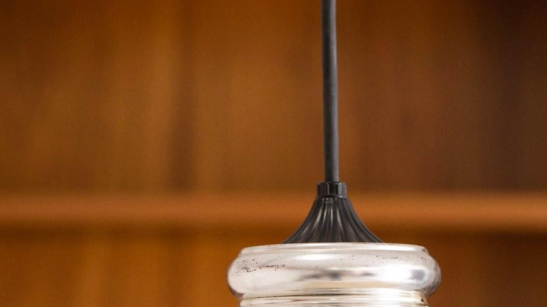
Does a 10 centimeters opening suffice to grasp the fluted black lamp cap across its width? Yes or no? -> Yes
